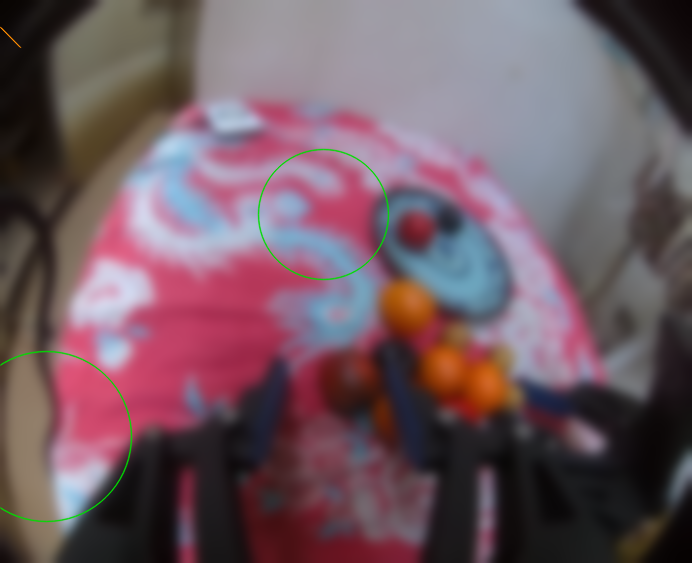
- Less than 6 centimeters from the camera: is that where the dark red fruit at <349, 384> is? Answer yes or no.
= No.
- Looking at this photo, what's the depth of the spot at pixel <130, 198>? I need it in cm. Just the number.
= 16.8
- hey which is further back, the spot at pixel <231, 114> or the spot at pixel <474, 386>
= spot at pixel <231, 114>
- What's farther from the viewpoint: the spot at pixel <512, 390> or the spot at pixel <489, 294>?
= spot at pixel <489, 294>
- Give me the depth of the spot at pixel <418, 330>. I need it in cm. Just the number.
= 15.1
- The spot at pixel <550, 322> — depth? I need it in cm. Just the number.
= 22.3
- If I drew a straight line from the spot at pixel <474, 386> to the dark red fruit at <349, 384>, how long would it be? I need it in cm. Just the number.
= 7.7
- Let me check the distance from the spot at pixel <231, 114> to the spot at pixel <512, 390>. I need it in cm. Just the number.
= 39.7
